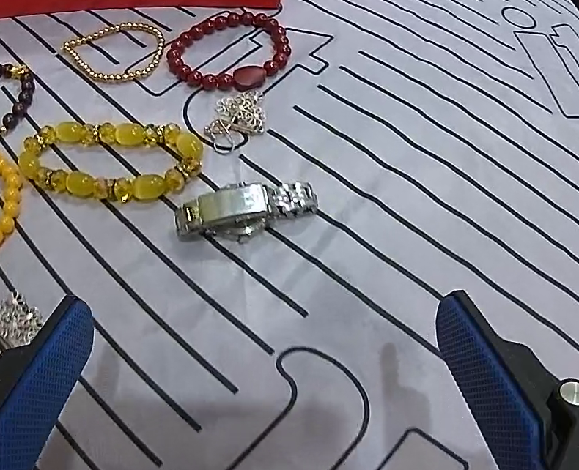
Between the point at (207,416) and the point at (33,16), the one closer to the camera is the point at (207,416).
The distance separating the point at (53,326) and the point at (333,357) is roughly 10cm.
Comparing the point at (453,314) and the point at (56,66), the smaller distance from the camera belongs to the point at (453,314).
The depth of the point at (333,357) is 16cm.
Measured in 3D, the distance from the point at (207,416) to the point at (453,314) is 9cm.
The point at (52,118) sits 20cm from the camera.
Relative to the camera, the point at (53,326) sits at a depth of 9cm.
